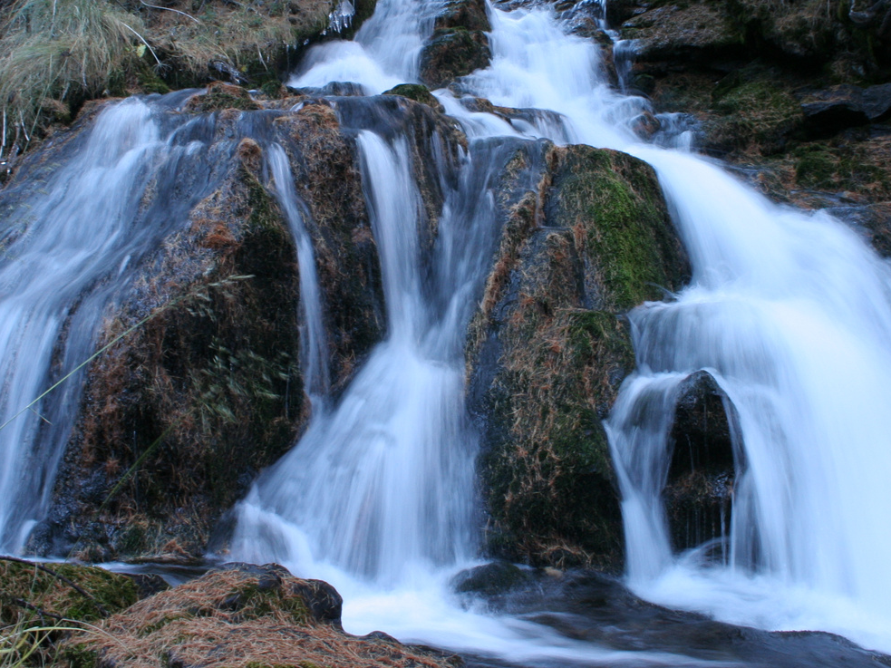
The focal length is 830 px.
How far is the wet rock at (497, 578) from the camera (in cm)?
408.2
